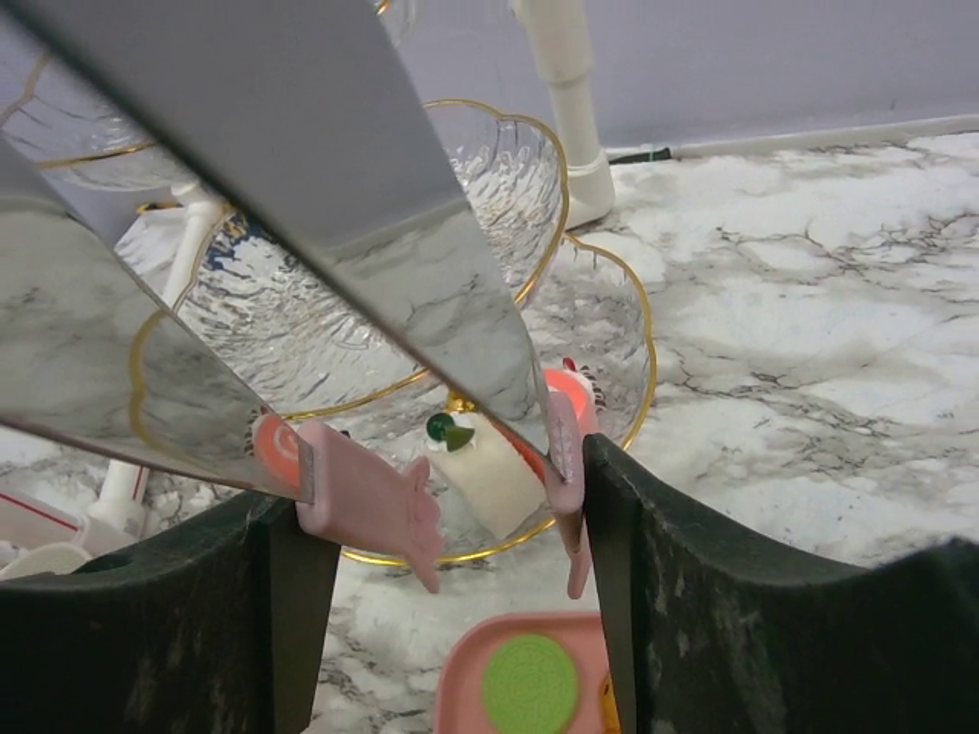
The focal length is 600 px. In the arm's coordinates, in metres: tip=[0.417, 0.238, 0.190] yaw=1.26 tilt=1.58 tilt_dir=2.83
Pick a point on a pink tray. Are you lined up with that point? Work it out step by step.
Pink tray: pixel (497, 630)
Spot straight below the gripper: (599, 647)
Gap right in the image ≈ -0.047 m
Gap up in the image ≈ 0.010 m
Image right, in the arm's axes = (cos(yaw), sin(yaw)) = (cos(1.26), sin(1.26)) = (0.306, 0.952)
Image up, in the arm's axes = (-sin(yaw), cos(yaw)) = (-0.952, 0.306)
Move = gap right × image right + gap up × image up = -0.047 × (0.306, 0.952) + 0.010 × (-0.952, 0.306) = (-0.024, -0.042) m
New position = tip + move = (0.417, 0.238) + (-0.024, -0.042) = (0.393, 0.196) m
Length of the move = √((-0.024)² + (-0.042)²) = 0.048 m
Lined up (within 0.02 m)? 0.048 ≥ 0.02, so no
